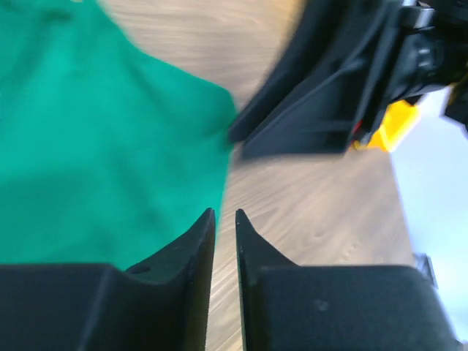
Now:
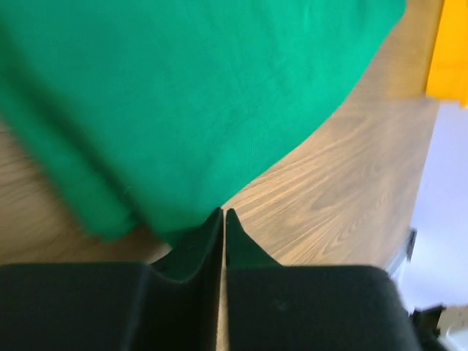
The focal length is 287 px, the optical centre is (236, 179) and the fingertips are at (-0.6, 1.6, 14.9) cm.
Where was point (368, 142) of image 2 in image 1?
[292, 222]
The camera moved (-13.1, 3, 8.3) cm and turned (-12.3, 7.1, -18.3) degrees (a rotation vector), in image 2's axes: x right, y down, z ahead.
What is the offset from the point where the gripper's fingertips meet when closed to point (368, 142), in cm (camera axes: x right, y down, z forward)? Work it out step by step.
Same point in image 1: (292, 222)
Lens distortion: small
Without the rotation = (292, 222) rotated by (12.3, -7.1, 18.3) degrees = (250, 170)
Parallax in x = 250 - 368 = -118 px
Pixels from centre = 250 - 236 = 14 px
Depth = (focal length * move right - pixels from centre * move ahead) / parallax = (287 * (-13.1) - 14 * 8.3) / (-118) = (-3759.7 - 116.2) / (-118) = -3875.9 / (-118) = 32.8 cm
Right of the camera ≈ 15.3 cm
Down from the camera ≈ -4.3 cm
Offset = (right, down, depth) - fingertips = (15.3, -4.3, 32.8) - (-0.6, 1.6, 14.9) = (15.9, -5.9, 17.9) cm
Between the fingers? no
